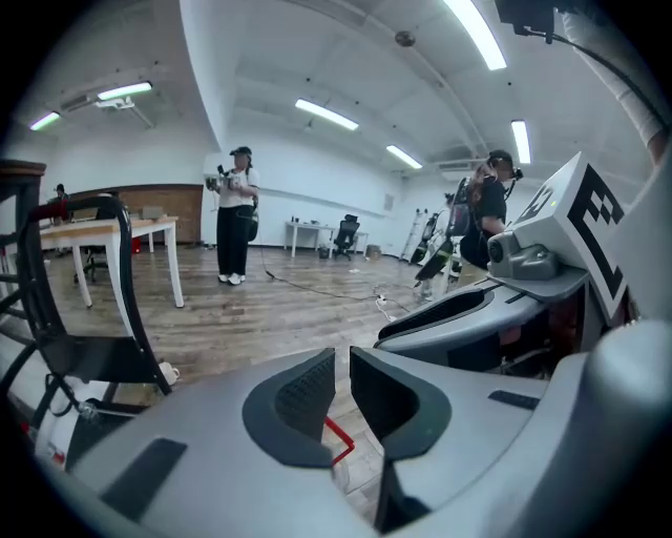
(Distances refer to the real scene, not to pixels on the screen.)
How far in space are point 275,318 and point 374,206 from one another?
5024mm

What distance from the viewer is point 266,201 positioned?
144.23 inches

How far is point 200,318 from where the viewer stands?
3.254 feet

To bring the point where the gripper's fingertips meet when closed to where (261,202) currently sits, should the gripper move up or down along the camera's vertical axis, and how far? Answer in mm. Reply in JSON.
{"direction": "up", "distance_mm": 1751}

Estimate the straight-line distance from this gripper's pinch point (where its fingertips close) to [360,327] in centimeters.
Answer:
137.7

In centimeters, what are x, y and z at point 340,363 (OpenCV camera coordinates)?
(-0.9, 61.0, 94.9)

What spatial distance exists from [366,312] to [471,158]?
4795 millimetres

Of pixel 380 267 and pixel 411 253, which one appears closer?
pixel 380 267

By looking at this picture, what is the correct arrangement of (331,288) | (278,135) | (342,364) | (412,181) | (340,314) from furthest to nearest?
(412,181) > (278,135) > (331,288) > (340,314) > (342,364)

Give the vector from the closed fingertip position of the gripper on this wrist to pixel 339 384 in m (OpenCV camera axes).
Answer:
(-0.022, 0.602, 0.685)

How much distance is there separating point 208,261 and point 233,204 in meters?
1.48

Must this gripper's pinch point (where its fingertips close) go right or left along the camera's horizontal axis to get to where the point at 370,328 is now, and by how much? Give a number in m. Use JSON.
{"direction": "right", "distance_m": 0.249}

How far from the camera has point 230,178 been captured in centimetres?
133.0

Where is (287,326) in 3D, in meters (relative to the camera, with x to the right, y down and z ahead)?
(-0.441, 0.459, 1.204)

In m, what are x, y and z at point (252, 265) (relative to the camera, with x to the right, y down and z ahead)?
(-1.512, -0.066, 2.488)

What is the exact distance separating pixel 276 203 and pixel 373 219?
3235 millimetres

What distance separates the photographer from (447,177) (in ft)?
12.50

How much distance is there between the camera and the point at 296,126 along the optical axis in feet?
10.20

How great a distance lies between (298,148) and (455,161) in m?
4.03

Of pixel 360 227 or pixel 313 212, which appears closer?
pixel 313 212

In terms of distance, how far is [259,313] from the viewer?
1277 millimetres

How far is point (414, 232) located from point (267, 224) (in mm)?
4676

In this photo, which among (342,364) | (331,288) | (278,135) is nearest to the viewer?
(342,364)

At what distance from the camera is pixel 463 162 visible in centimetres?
293.8

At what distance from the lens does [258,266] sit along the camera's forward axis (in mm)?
2487

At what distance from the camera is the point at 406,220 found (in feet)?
18.08

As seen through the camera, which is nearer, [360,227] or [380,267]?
[380,267]
